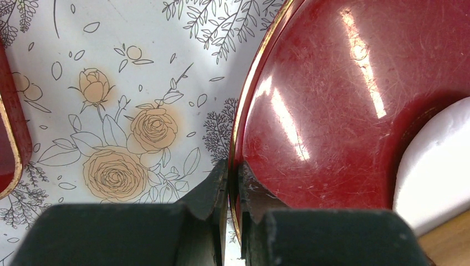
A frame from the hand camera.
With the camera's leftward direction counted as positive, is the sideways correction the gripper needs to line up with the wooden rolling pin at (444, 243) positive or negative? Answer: negative
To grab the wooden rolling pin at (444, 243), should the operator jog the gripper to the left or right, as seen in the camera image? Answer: right
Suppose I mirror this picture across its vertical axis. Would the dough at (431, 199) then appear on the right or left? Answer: left
